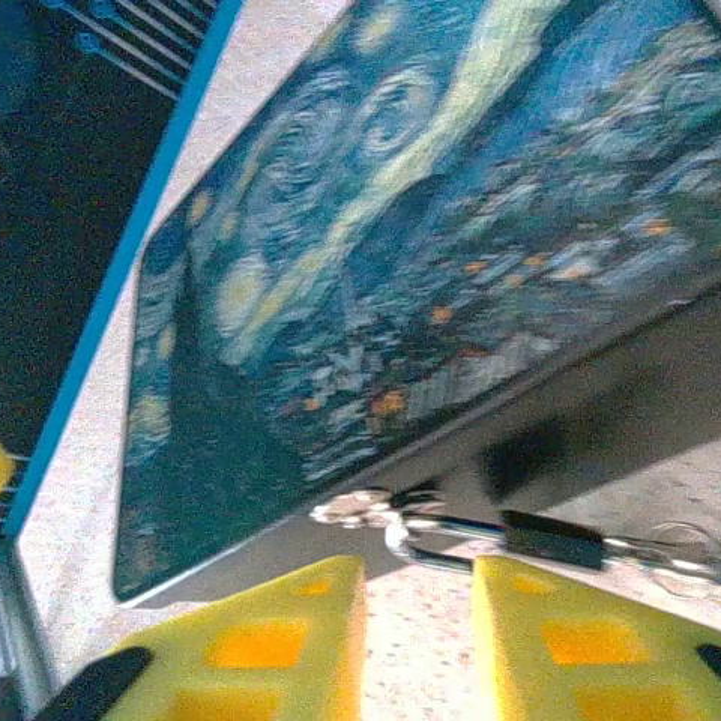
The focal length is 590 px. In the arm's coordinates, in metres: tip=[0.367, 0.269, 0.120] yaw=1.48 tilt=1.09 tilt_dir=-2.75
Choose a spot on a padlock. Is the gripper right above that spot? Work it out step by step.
Padlock: at (536, 536)
Spot straight below the gripper: (498, 593)
Error right in the picture ≈ -0.018 m, ignoring height (the point only appears right of the landing spot because of the viewpoint)
Error up in the picture ≈ 0.017 m
Picture right, in the arm's axes = (cos(yaw), sin(yaw)) = (cos(1.48), sin(1.48)) = (0.091, 0.996)
Picture up, in the arm's axes = (-sin(yaw), cos(yaw)) = (-0.996, 0.091)
Move = error right × picture right + error up × picture up = -0.018 × (0.091, 0.996) + 0.017 × (-0.996, 0.091) = (-0.019, -0.016) m
Goal = tip + move = (0.367, 0.269) + (-0.019, -0.016) = (0.348, 0.253) m
Distance to move = √((-0.019)² + (-0.016)²) = 0.025 m
Lined up (within 0.02 m)? 0.025 ≥ 0.02, so no
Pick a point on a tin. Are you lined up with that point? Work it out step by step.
Tin: at (499, 224)
Spot straight below the gripper: (498, 593)
Error right in the picture ≈ 0.009 m
Error up in the picture ≈ 0.077 m
Picture right, in the arm's axes = (cos(yaw), sin(yaw)) = (cos(1.48), sin(1.48)) = (0.091, 0.996)
Picture up, in the arm's axes = (-sin(yaw), cos(yaw)) = (-0.996, 0.091)
Move = error right × picture right + error up × picture up = 0.009 × (0.091, 0.996) + 0.077 × (-0.996, 0.091) = (-0.076, 0.016) m
Goal = tip + move = (0.367, 0.269) + (-0.076, 0.016) = (0.291, 0.285) m
Distance to move = √((-0.076)² + 0.016²) = 0.078 m
Lined up (within 0.02 m)? 0.078 ≥ 0.02, so no
